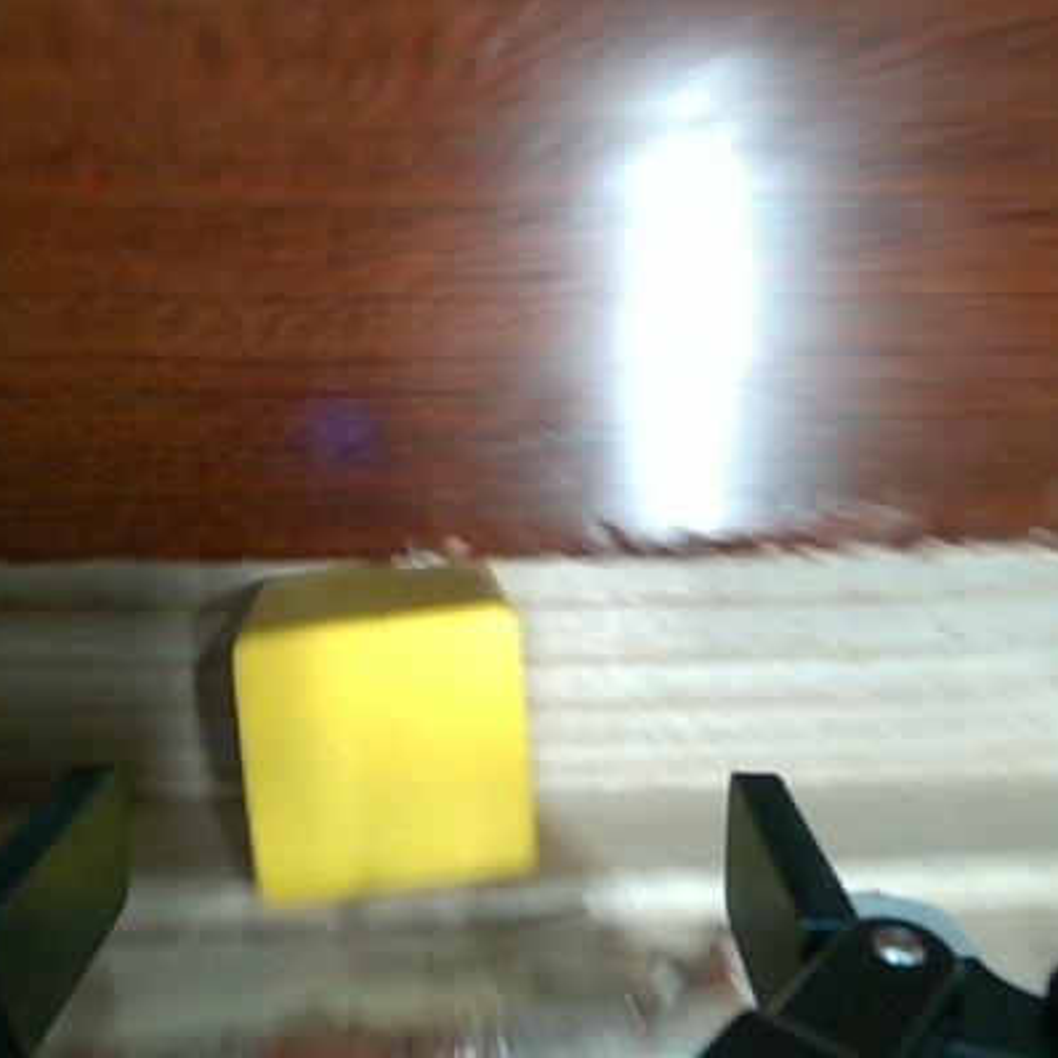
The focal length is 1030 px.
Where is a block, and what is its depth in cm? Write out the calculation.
Position in the image: (384, 729)
Edge pixels: (239, 743), (523, 720)
Size in the image = √((523 - 239)² + (743 - 720)²) = 285 px
Real size ≈ 5.1 cm
Distance from the camera = focal length × real size / size in the image = 1030 × 5.1 / 285 = 18.4 cm
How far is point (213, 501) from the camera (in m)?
0.137
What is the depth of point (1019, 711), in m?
0.250
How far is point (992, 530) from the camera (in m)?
0.150
